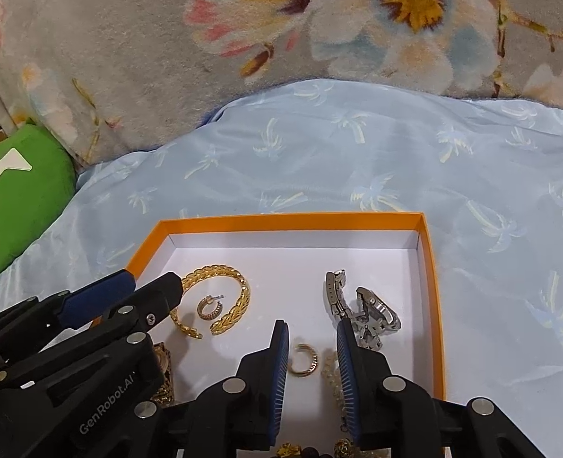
distance camera to the spot at [555, 213] (centimeters) ... 15.7
which nearer the spot at [68, 311] vs the spot at [329, 14] ... spot at [68, 311]
foreground pick, the spot at [418, 346] vs the spot at [145, 207] ... spot at [418, 346]
dist the spot at [145, 207] to the spot at [286, 246] (centimeters) ... 18.8
3D dist the spot at [418, 346] to the spot at [555, 213] (centimeters) ... 16.7
nearer the camera, the spot at [286, 246] or the spot at [159, 202] ... spot at [286, 246]
